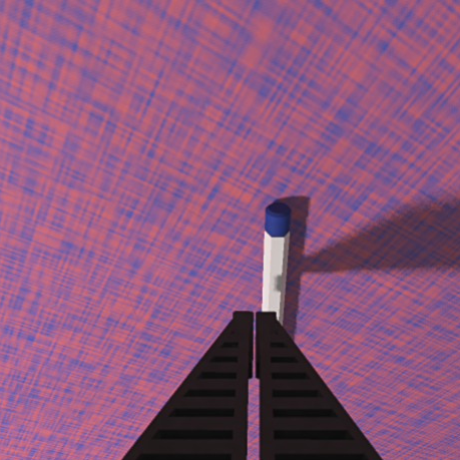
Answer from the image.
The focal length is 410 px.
Need the left-right offset of the pencil located at 276,257 wrt the fingertips. Answer in mm.
Answer:
Approximately 8 millimetres to the right.
Moving forward 56 millimetres along where it's aimed, does the hand stay short of the spot at 258,149? Write 1 for yes and 0 for no.
Answer:
0
Project the fingertip-to-pencil located at 276,257 vector onto the approach axis: how long is it in mm?
Answer:
15 millimetres from the fingertips.
Tell me how far the end effector's fingertips are from the spot at 164,271. Answer in mm.
Answer:
43 millimetres.
Lateral offset, tool tip to the spot at 406,344 in mm?
Answer:
73 millimetres to the right, roughly.
